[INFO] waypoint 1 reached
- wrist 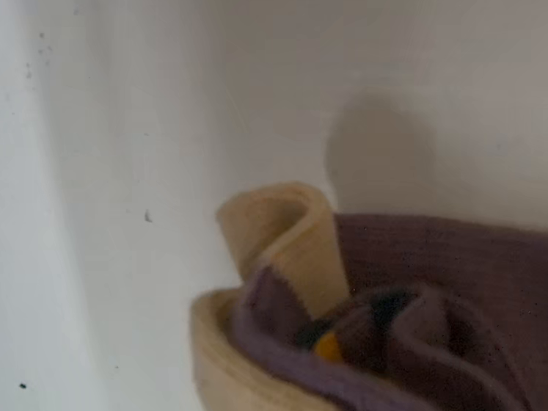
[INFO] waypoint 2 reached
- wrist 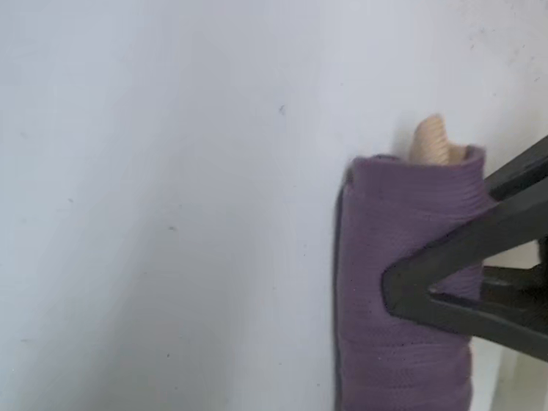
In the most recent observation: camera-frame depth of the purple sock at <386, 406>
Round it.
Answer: 16 cm
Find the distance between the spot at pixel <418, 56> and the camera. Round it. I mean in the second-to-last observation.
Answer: 9 cm
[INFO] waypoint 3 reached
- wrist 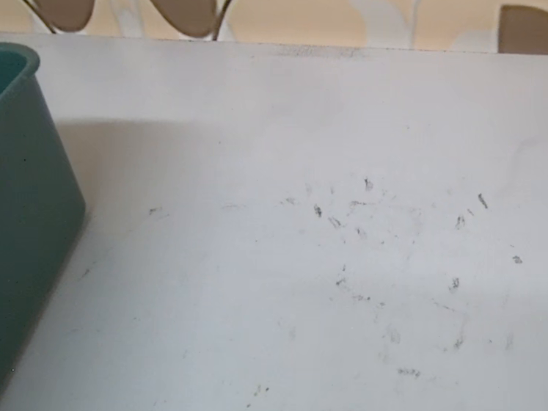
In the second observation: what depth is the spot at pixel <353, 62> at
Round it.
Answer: 19 cm
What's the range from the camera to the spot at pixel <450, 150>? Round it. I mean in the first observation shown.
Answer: 9 cm
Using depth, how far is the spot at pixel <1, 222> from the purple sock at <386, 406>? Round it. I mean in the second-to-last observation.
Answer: 12 cm
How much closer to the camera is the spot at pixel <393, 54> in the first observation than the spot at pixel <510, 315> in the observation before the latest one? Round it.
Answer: 6 cm
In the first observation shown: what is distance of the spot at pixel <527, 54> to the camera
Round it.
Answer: 8 cm
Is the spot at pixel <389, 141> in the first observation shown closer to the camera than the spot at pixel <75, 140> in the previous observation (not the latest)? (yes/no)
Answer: yes
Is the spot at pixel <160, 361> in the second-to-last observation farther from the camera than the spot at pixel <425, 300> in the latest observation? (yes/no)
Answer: no
